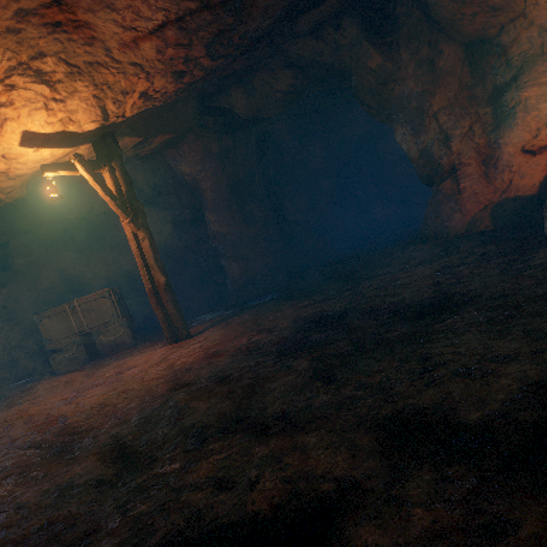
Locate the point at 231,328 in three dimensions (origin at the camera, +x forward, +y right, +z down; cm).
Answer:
(911, -87, 114)

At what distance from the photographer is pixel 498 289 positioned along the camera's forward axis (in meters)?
5.17

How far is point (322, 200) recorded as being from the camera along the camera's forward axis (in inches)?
725

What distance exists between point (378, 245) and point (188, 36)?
974 centimetres

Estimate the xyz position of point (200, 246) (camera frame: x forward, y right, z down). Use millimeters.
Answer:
(14988, -2463, -851)

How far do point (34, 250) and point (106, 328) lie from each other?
493cm

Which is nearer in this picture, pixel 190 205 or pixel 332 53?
pixel 332 53

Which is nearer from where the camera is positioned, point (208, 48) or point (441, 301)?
point (441, 301)

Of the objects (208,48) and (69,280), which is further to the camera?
(69,280)

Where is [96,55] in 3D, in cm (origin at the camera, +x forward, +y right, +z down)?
(726, -281, -343)

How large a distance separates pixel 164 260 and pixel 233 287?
11.3ft

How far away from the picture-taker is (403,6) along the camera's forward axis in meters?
9.51

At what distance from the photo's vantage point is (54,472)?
400 centimetres

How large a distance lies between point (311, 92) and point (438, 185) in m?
4.32

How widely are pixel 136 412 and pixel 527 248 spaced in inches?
233

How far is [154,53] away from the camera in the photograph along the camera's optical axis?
733cm

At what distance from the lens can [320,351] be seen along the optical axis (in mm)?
5039

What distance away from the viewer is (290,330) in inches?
279

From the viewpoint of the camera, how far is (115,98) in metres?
8.25

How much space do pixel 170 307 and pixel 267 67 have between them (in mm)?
5933

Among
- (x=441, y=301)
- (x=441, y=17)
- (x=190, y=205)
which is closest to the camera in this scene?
(x=441, y=301)

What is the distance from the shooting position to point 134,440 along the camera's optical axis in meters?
4.28

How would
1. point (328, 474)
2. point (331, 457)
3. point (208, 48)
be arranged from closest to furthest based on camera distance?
point (328, 474)
point (331, 457)
point (208, 48)
